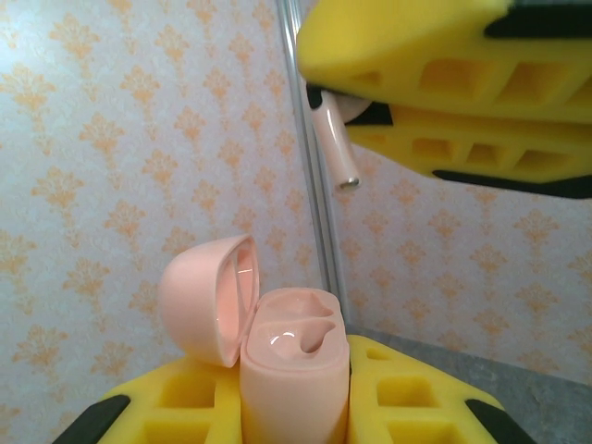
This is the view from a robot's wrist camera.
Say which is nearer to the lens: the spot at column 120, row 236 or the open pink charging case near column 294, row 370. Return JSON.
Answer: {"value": "open pink charging case near column 294, row 370"}
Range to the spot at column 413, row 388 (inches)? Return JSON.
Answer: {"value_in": 2.7}
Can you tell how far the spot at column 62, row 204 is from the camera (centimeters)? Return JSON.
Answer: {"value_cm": 46.3}
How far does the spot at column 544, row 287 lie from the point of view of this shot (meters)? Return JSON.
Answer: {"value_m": 0.584}
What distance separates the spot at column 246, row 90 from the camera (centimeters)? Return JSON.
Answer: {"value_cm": 68.0}
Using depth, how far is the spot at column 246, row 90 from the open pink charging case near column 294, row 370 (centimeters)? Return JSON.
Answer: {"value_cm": 68.5}
